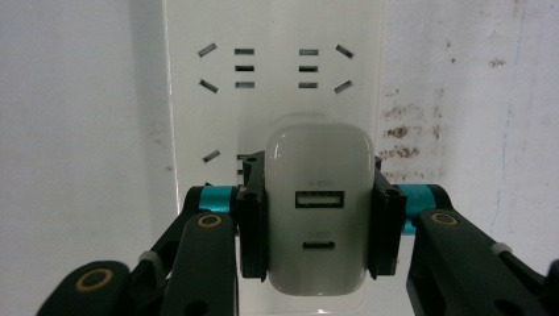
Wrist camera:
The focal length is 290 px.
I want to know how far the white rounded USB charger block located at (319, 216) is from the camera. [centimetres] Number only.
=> 8.3
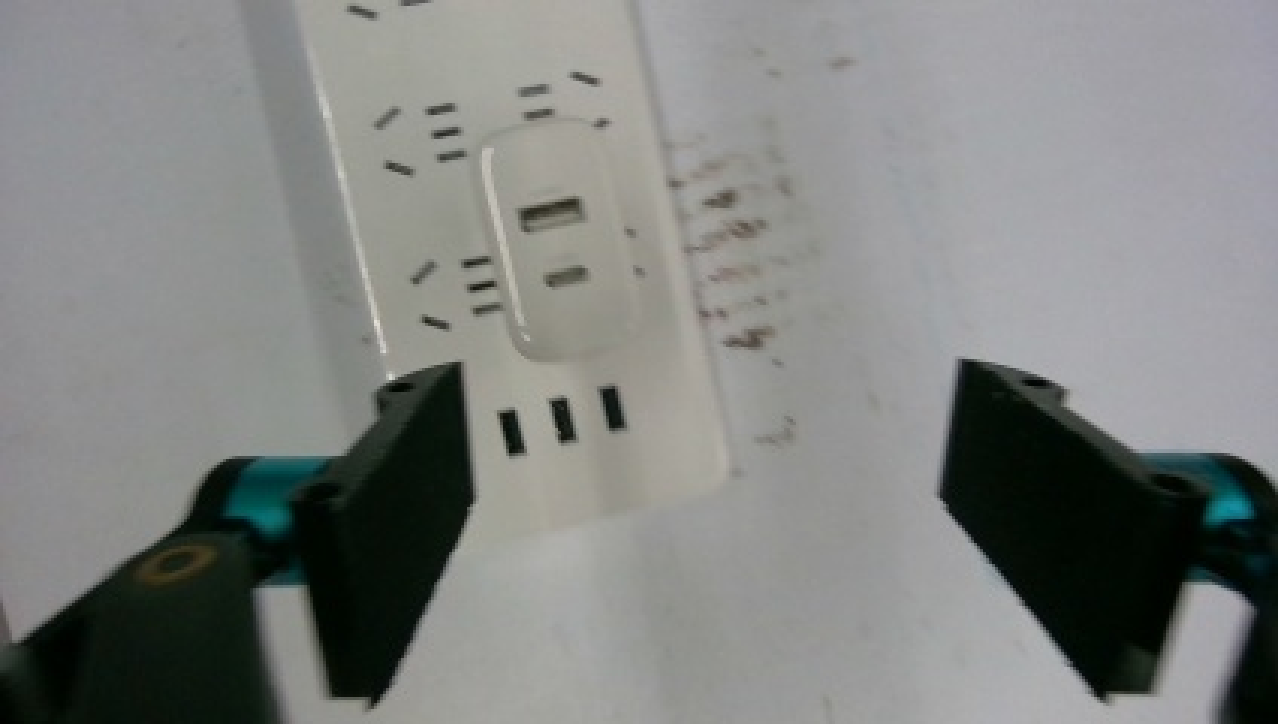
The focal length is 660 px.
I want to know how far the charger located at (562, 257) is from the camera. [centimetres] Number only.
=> 17.8
